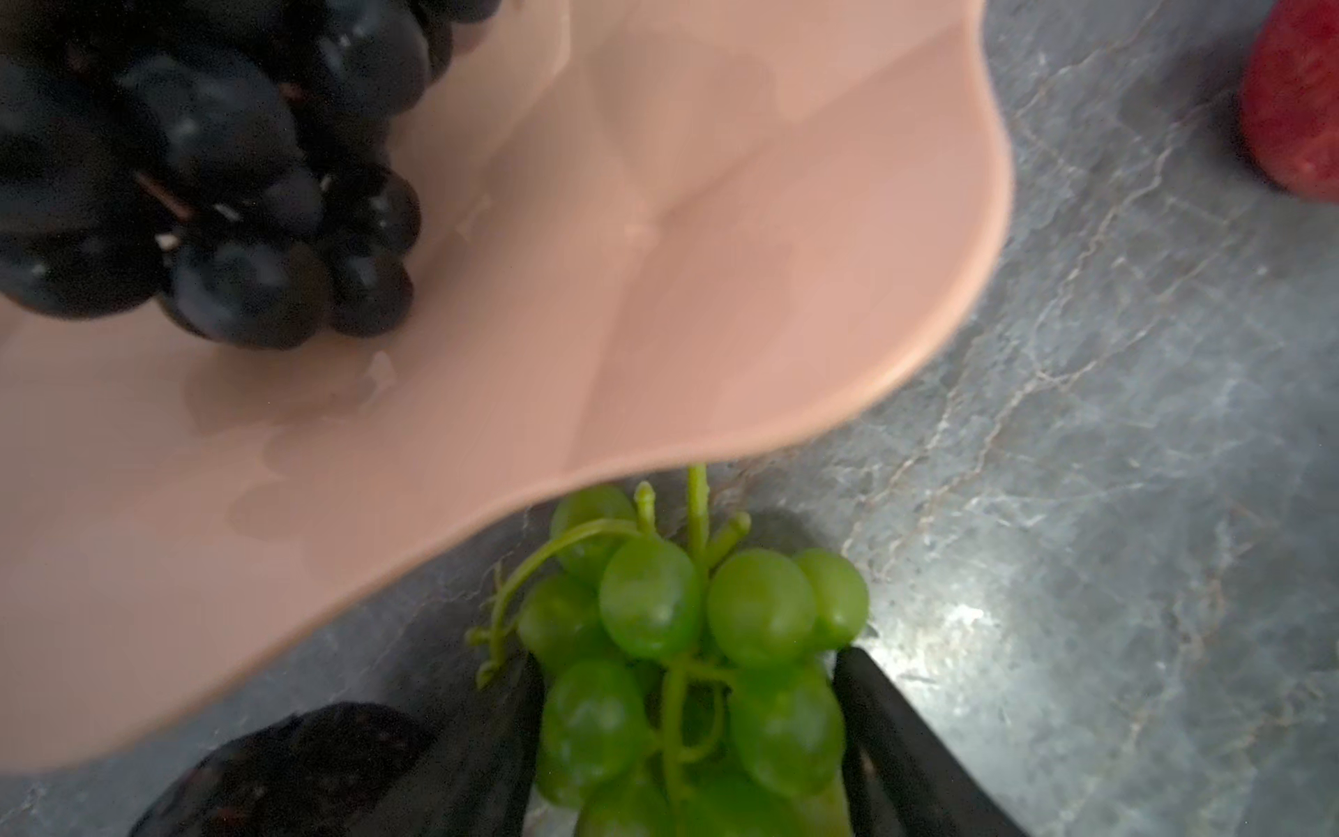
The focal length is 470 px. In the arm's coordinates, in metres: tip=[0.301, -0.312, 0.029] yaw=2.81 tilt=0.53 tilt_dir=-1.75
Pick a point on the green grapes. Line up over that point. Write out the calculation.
Green grapes: pixel (651, 602)
Going straight down, the gripper lands at: (671, 685)
Offset right in the picture ~ -0.002 m
Offset up in the picture ~ 0.021 m
Picture right, in the arm's axes = (cos(yaw), sin(yaw)) = (cos(2.81), sin(2.81)) = (-0.946, 0.326)
Picture up, in the arm's axes = (-sin(yaw), cos(yaw)) = (-0.326, -0.946)
Move = offset right * picture right + offset up * picture up = -0.002 * (-0.946, 0.326) + 0.021 * (-0.326, -0.946) = (-0.005, -0.021) m
Target = tip + move = (0.301, -0.312) + (-0.005, -0.021) = (0.296, -0.333) m
Distance to move = sqrt((-0.005)**2 + (-0.021)**2) = 0.022 m
Lined up before moving (within 0.02 m)? 0.022 >= 0.02, so no
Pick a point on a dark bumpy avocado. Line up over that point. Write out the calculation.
Dark bumpy avocado: pixel (289, 768)
Going straight down, the gripper lands at: (671, 685)
Offset right in the picture ~ -0.060 m
Offset up in the picture ~ -0.004 m
Picture right, in the arm's axes = (cos(yaw), sin(yaw)) = (cos(2.81), sin(2.81)) = (-0.946, 0.326)
Picture up, in the arm's axes = (-sin(yaw), cos(yaw)) = (-0.326, -0.946)
Move = offset right * picture right + offset up * picture up = -0.060 * (-0.946, 0.326) + (-0.004) * (-0.326, -0.946) = (0.058, -0.016) m
Target = tip + move = (0.301, -0.312) + (0.058, -0.016) = (0.359, -0.328) m
Distance to move = sqrt(0.058**2 + (-0.016)**2) = 0.060 m
Lined up before moving (within 0.02 m)? 0.060 >= 0.02, so no
